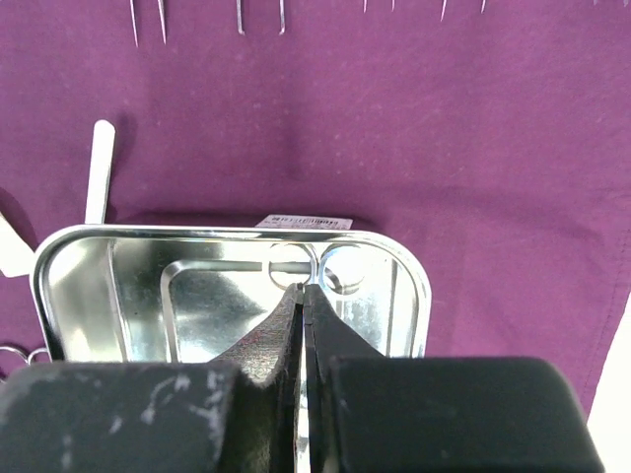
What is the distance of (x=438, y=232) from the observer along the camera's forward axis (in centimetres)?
18.5

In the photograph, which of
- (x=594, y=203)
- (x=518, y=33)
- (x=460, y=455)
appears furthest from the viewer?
(x=594, y=203)

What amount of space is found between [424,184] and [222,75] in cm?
10.2

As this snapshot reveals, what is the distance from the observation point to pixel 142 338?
0.212 m

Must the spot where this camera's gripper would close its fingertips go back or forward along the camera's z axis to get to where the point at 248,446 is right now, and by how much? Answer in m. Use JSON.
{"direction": "back", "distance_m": 0.112}

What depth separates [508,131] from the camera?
0.168m

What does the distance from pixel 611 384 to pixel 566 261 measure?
0.087m

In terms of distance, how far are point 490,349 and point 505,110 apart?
122 millimetres

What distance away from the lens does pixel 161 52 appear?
0.532 feet

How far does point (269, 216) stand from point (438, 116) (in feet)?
0.287

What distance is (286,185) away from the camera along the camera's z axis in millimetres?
180

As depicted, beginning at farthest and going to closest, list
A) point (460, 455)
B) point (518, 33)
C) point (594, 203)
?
point (594, 203), point (518, 33), point (460, 455)

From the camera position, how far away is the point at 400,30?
157 mm

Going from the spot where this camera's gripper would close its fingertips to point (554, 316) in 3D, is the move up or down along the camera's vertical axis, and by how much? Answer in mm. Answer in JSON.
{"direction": "down", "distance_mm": 20}

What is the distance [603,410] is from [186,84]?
0.281 m

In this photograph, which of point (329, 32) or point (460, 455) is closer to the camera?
point (460, 455)

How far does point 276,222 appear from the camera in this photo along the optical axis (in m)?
0.175

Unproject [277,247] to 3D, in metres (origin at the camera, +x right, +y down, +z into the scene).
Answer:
(-0.019, 0.004, 0.191)

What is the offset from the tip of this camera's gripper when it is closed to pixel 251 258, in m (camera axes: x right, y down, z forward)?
(-0.028, -0.011, 0.044)

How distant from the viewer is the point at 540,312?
0.197 m

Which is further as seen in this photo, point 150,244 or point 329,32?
point 150,244

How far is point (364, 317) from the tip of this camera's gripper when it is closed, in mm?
64

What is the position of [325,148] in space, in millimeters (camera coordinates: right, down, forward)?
(5, -41, 174)

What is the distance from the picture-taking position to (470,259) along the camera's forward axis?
18.9 cm

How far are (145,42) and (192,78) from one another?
0.024 meters

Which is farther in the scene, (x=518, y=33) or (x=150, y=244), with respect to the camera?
(x=150, y=244)

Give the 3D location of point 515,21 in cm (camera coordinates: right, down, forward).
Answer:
(8.1, -8.8, 15.4)
